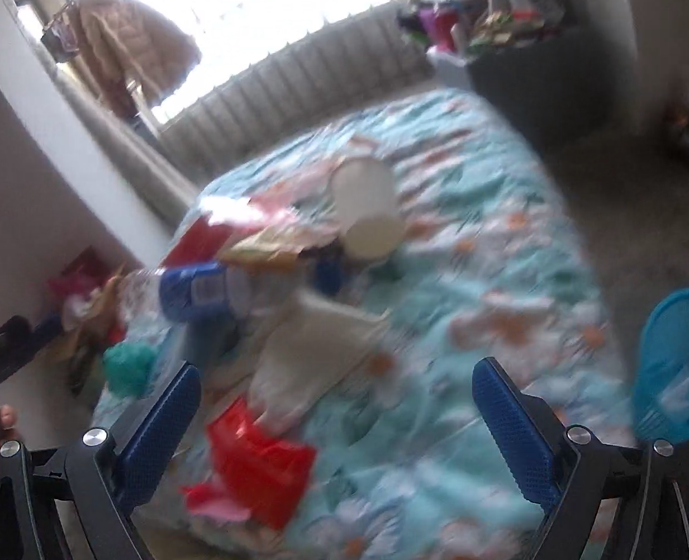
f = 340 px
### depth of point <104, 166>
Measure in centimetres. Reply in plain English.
The picture puts point <104, 166> at a depth of 120.6 centimetres.

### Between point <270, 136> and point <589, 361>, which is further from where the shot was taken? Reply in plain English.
Of the two, point <589, 361> and point <270, 136>, the farther is point <270, 136>.

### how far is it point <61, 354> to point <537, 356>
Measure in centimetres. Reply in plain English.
From point <61, 354> to point <537, 356> it is 172.8 centimetres.

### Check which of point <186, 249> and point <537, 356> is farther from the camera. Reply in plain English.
Between point <537, 356> and point <186, 249>, the one that lies farther from the camera is point <186, 249>.

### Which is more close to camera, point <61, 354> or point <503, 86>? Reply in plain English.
In the depth comparison of point <61, 354> and point <503, 86>, the closer one is point <503, 86>.

